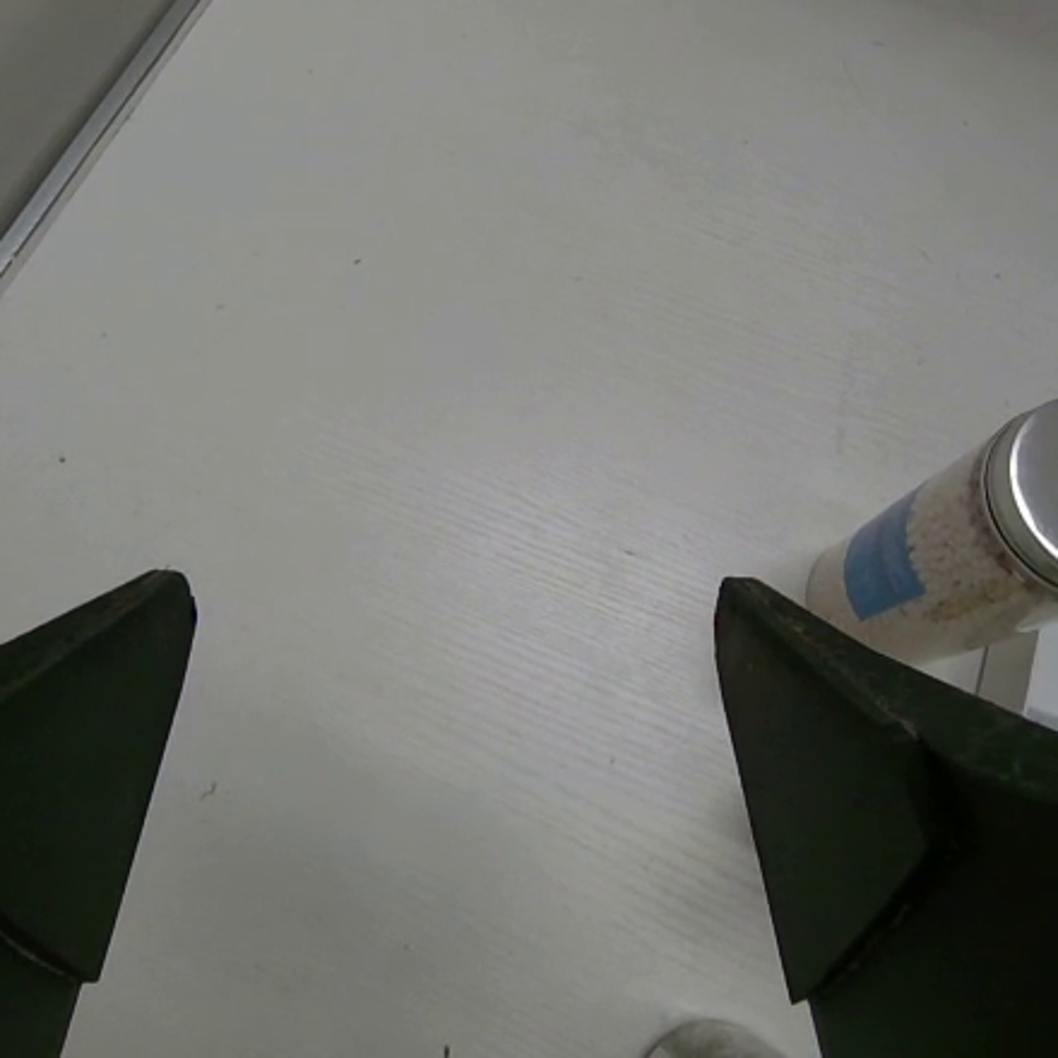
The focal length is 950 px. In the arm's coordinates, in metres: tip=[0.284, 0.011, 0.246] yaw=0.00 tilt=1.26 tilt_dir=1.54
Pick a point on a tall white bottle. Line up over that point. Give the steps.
Tall white bottle: at (1030, 535)
Going straight down, the gripper lands at: (414, 749)
Gap right in the image ~ 0.162 m
Gap up in the image ~ 0.043 m
Image right, in the arm's axes = (cos(yaw), sin(yaw)) = (cos(0.00), sin(0.00)) = (1.000, 0.000)
Image up, in the arm's axes = (-sin(yaw), cos(yaw)) = (0.000, 1.000)
Move = gap right * image right + gap up * image up = 0.162 * (1.000, 0.000) + 0.043 * (0.000, 1.000) = (0.162, 0.043) m
New position = tip + move = (0.284, 0.011) + (0.162, 0.043) = (0.446, 0.054) m
Distance to move = sqrt(0.162**2 + 0.043**2) = 0.168 m
Lined up to begin with (within 0.02 m)? 0.168 >= 0.02, so no
